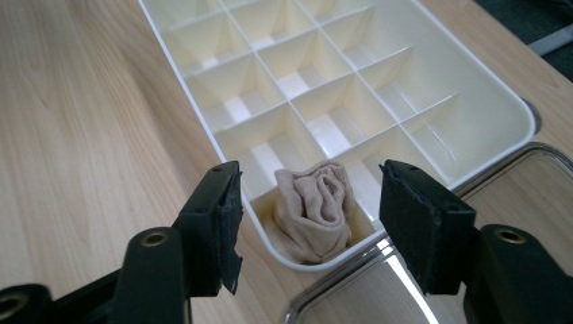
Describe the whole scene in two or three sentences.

A cream-coloured organizer tray divided into square compartments sits on a table, with a folded beige fabric item in its corner compartment. The dark jaws of a gripper are on either side of that corner, and a clear container with a rounded rim lies next to the tray.

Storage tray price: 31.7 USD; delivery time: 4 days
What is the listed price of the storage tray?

31.7 USD

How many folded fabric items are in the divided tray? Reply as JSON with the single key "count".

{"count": 1}

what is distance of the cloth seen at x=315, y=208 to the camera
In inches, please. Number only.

8

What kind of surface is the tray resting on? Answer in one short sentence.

It is resting on a light wood-grain tabletop.

